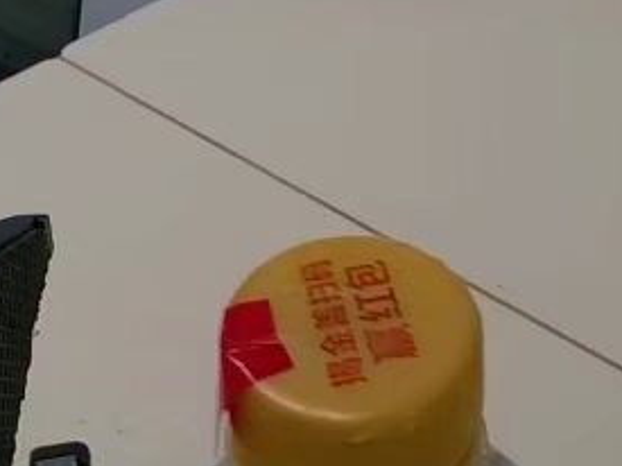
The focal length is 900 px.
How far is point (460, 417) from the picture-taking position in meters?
0.090

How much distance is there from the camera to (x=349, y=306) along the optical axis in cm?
9.3

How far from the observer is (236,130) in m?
0.470

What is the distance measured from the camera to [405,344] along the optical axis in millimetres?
89

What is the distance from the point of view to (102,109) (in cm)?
51.0

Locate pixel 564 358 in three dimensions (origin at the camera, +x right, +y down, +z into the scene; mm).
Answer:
(88, 43, 320)

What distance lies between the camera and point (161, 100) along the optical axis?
509mm

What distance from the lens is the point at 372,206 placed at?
0.408 m

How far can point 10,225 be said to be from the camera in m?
0.094

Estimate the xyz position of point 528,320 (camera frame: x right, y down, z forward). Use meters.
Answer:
(0.079, 0.031, 0.335)

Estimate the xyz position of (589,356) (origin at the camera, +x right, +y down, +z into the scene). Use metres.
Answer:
(0.096, 0.042, 0.320)

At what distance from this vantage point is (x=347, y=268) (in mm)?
97
